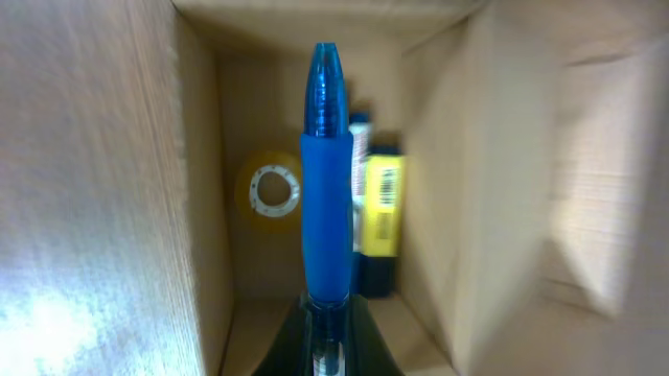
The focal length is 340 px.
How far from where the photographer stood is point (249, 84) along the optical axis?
23.3 cm

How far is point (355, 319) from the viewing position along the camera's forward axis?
7.6 centimetres

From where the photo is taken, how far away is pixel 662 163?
29.8 centimetres

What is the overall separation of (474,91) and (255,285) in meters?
0.20

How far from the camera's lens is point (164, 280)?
25.1cm

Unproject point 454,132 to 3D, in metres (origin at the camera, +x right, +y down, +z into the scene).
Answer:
(0.065, -0.029, 0.178)

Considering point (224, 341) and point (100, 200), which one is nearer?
point (224, 341)

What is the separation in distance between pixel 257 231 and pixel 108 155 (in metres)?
0.11

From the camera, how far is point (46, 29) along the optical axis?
0.694 feet

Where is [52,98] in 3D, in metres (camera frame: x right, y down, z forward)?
(-0.182, -0.057, 0.219)

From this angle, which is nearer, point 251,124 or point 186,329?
point 251,124

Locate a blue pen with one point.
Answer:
(326,178)

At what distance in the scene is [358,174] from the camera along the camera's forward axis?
0.24 metres

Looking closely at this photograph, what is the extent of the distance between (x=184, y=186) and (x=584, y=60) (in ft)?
0.85

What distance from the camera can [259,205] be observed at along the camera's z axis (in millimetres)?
239

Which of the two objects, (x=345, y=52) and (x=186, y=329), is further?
(x=186, y=329)

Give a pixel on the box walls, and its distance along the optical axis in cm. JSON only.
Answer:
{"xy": [203, 188], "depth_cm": 17.9}

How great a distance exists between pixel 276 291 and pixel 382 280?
0.271 ft

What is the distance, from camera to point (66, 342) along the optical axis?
0.25 metres

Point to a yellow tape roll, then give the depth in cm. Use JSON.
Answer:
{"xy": [270, 188], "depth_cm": 24.3}
